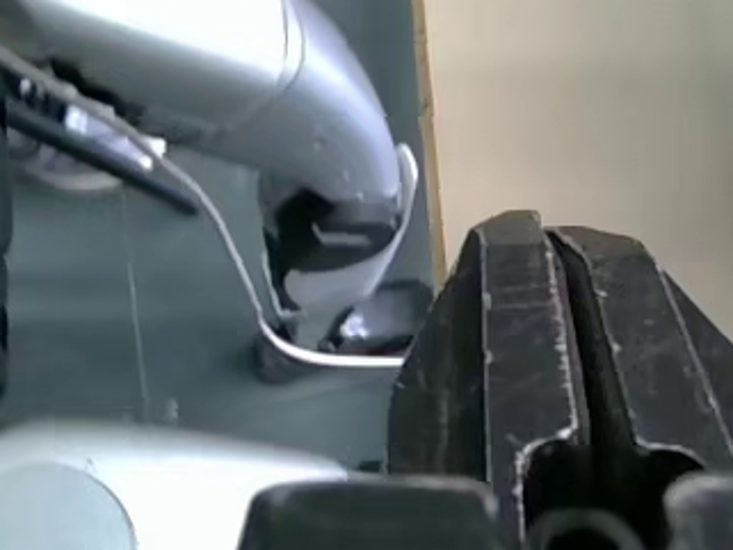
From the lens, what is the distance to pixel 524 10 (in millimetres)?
169

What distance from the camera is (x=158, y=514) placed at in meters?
0.300

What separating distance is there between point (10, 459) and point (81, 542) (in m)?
0.033

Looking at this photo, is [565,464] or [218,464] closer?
[565,464]

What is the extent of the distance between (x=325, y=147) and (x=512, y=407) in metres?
0.457

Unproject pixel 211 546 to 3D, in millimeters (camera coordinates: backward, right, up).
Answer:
(-306, -49, -87)

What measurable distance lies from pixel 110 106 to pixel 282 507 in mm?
370

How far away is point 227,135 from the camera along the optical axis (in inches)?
17.87

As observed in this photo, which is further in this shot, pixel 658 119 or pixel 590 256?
pixel 658 119

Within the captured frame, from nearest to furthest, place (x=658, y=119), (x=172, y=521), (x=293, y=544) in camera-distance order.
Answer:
1. (x=293, y=544)
2. (x=658, y=119)
3. (x=172, y=521)

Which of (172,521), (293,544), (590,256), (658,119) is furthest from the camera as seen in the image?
(172,521)

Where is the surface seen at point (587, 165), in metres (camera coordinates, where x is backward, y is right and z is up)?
(-0.158, 0.040, 0.020)

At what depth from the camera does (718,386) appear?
0.066 metres

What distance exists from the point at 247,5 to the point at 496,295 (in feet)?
1.225

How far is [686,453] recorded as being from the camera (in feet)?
0.198

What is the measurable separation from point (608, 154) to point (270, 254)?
0.484m

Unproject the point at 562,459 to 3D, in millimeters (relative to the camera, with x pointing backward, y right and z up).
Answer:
(-62, 14, -13)

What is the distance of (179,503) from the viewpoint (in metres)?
0.306

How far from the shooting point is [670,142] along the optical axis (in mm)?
160

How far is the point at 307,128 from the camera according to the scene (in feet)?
1.585

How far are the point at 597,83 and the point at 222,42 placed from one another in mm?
277

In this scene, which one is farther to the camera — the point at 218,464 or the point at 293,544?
the point at 218,464

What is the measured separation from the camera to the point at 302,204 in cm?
58.0
